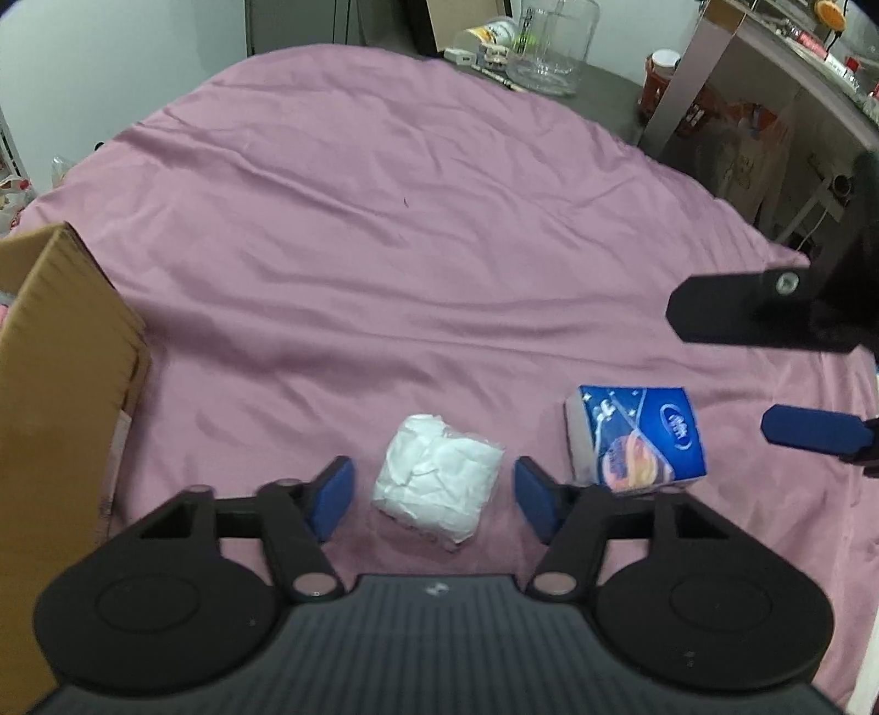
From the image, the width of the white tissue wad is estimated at 0.039 meters.
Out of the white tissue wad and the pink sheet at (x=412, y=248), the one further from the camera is the pink sheet.
